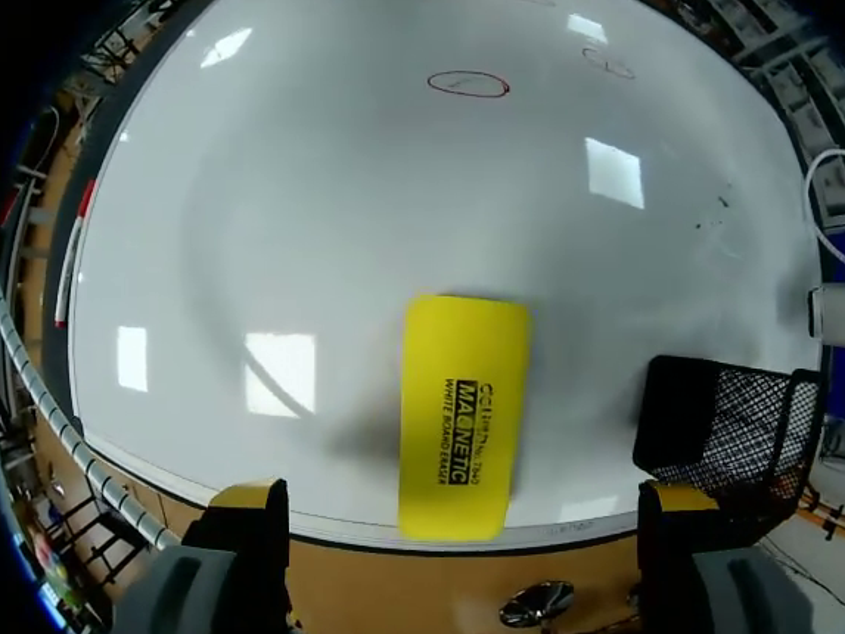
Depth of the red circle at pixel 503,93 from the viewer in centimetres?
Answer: 13.7
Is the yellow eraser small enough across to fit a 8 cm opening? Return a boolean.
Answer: true
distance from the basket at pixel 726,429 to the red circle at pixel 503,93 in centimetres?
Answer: 24.9
